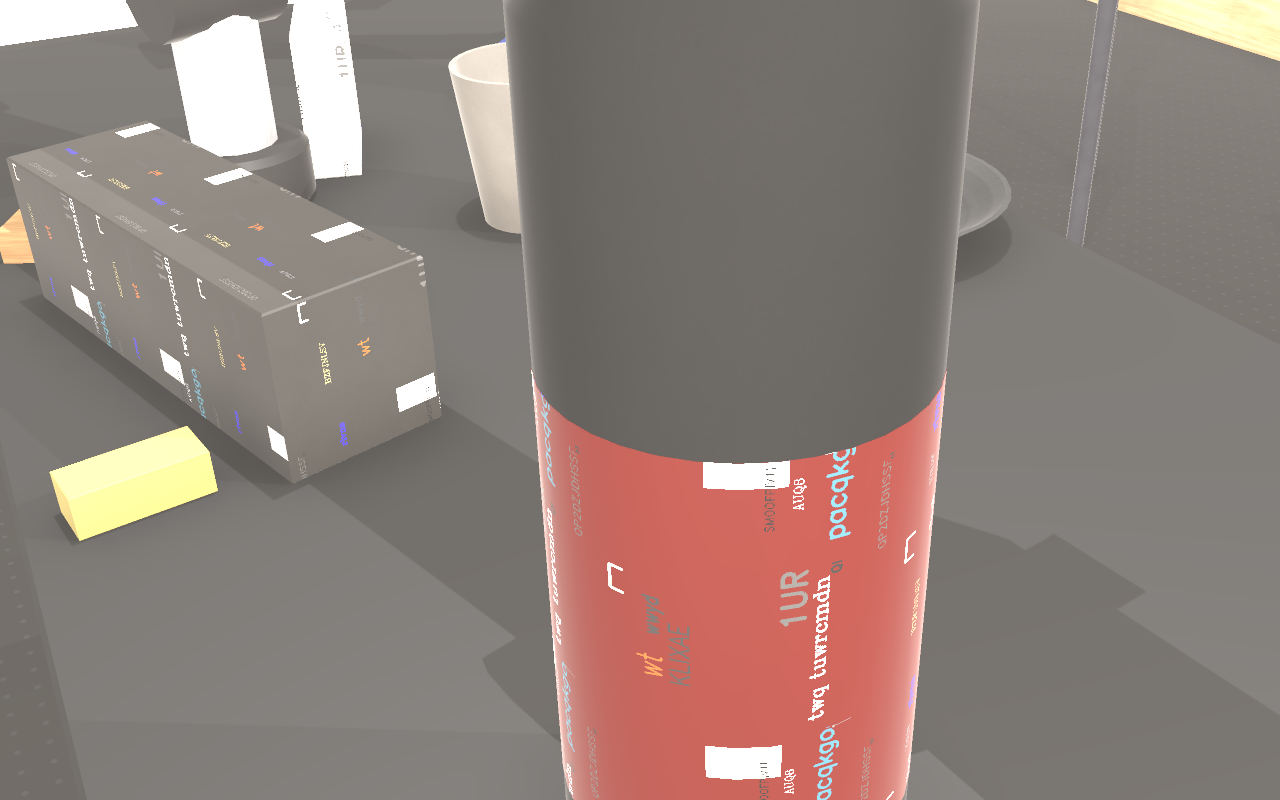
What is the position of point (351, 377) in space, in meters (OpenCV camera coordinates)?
(-0.112, -0.009, 0.542)

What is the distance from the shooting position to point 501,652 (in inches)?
17.83

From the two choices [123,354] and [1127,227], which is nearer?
[123,354]

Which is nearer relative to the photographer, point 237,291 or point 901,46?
point 901,46

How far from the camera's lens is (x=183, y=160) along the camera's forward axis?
645mm

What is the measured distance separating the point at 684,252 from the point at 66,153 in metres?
0.508

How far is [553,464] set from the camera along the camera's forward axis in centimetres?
29.0

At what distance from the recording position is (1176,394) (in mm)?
580

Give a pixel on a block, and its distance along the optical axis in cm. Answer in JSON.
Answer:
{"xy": [133, 482], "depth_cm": 51.7}

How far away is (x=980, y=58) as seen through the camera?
3259 mm

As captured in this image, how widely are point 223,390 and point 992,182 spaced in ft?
1.329

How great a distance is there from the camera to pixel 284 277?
1.743ft

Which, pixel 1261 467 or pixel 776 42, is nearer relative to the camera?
pixel 776 42

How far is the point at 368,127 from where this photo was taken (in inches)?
35.40

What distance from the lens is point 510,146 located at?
2.338ft

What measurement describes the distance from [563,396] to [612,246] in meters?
0.040

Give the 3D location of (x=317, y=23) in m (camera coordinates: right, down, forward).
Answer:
(-0.184, -0.215, 0.798)

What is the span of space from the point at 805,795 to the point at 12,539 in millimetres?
1612
